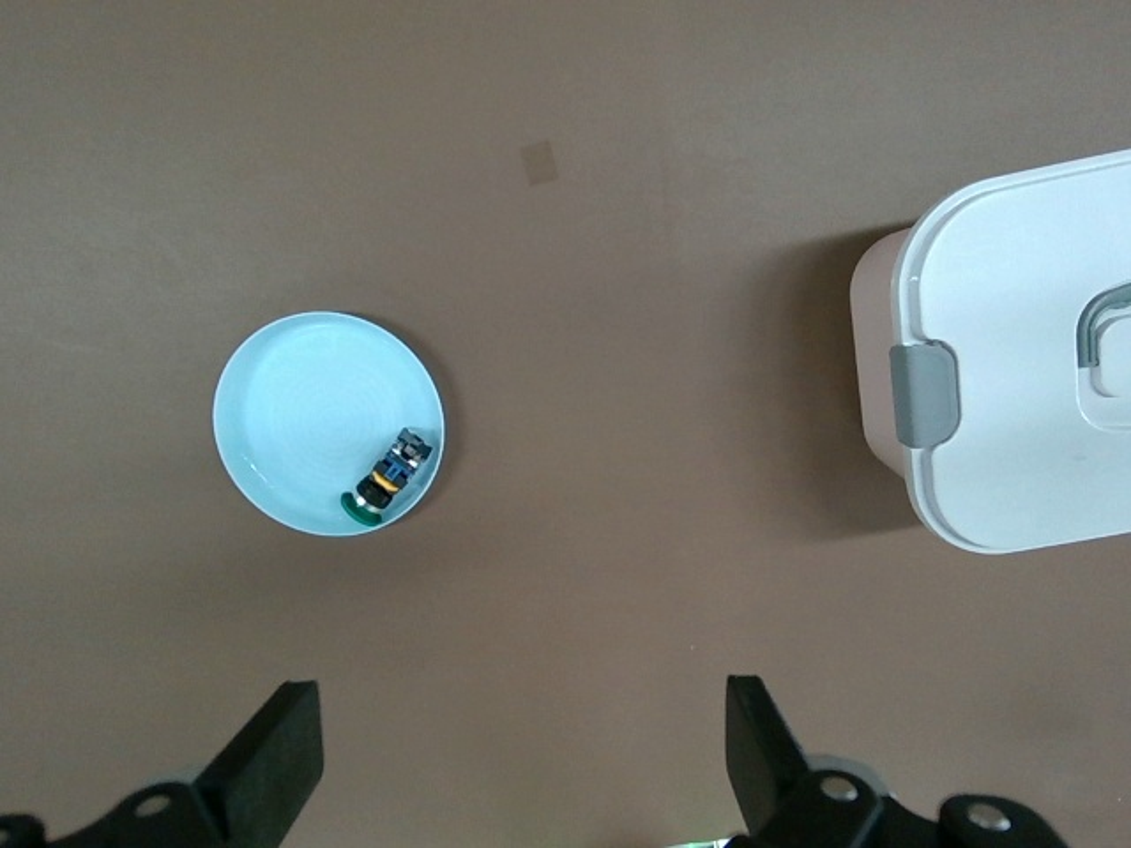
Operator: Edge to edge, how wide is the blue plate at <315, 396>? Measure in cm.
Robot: Approximately 18.4 centimetres
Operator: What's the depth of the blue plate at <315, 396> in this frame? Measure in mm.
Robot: Approximately 561 millimetres
